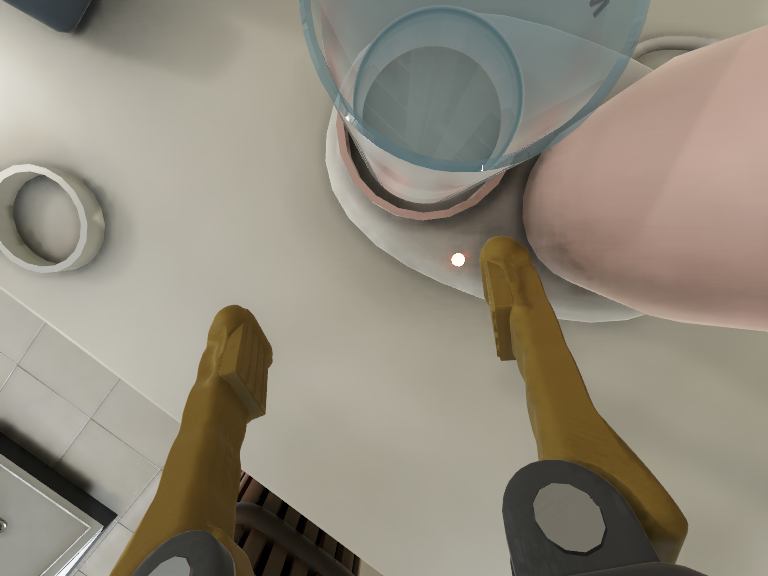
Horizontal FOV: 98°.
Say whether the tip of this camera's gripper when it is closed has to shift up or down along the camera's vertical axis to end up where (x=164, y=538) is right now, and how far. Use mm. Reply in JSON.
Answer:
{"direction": "down", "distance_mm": 42}

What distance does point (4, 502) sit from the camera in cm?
101.8

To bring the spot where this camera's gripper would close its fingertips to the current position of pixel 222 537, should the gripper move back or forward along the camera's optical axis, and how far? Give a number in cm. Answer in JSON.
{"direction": "back", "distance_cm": 7.0}

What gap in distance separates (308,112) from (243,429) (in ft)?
0.561

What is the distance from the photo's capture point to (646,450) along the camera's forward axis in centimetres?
22.2

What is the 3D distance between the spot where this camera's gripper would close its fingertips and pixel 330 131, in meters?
0.081

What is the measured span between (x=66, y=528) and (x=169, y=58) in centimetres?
154.0

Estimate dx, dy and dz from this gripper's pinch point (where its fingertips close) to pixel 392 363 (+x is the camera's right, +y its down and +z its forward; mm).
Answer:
(12, 44, 83)

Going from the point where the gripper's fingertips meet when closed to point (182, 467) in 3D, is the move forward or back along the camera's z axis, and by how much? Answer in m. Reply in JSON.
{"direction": "back", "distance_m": 0.059}

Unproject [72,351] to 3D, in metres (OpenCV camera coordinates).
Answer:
(-1.059, 0.216, 1.134)

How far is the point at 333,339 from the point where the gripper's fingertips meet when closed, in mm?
91

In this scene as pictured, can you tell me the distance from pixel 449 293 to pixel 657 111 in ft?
0.457

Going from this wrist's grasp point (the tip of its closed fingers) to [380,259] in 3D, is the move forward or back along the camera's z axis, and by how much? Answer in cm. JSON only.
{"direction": "forward", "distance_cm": 7.1}

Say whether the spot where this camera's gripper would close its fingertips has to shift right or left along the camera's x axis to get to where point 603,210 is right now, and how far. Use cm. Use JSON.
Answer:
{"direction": "right", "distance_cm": 6.6}

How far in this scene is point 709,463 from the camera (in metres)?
0.222

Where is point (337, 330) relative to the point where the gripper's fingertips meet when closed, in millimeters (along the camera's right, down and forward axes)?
(-24, 22, 81)

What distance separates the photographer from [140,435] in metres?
1.183

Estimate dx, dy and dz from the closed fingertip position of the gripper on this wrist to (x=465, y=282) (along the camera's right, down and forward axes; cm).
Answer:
(4.5, -0.8, 2.3)

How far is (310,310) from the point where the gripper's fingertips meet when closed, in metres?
0.090

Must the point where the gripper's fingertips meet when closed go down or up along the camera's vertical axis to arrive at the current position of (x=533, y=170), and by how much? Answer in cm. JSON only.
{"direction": "up", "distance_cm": 5.6}
